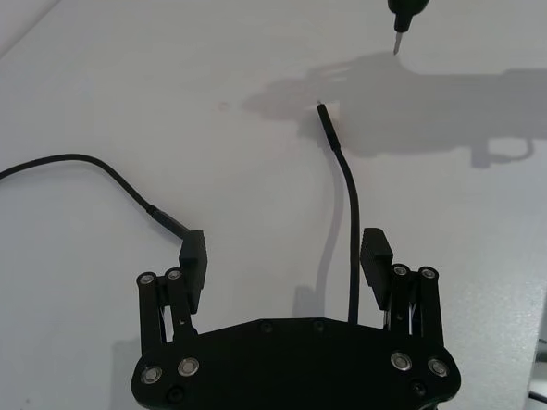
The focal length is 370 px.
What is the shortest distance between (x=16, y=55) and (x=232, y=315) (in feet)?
1.03

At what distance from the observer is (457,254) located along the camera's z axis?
22.1cm

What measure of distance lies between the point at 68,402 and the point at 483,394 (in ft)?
0.68

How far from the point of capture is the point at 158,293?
0.14 meters

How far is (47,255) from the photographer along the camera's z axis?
0.22 metres

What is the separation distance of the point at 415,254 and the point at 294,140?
0.377 feet

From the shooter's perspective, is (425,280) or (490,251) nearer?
(425,280)

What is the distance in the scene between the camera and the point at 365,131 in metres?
0.27

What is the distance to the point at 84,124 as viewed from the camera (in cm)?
27.2

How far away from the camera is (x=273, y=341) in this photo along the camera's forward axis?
0.11 meters

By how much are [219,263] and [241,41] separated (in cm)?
21.9

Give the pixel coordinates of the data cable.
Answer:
[354, 216]

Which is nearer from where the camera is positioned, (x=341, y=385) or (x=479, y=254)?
(x=341, y=385)

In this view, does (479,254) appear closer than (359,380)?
No

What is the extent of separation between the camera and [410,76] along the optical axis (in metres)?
0.31

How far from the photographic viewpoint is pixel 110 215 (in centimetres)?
23.2

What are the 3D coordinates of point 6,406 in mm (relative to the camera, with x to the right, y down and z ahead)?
(-135, 102, 181)

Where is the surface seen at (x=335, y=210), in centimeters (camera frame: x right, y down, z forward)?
(4.0, 0.4, 23.6)
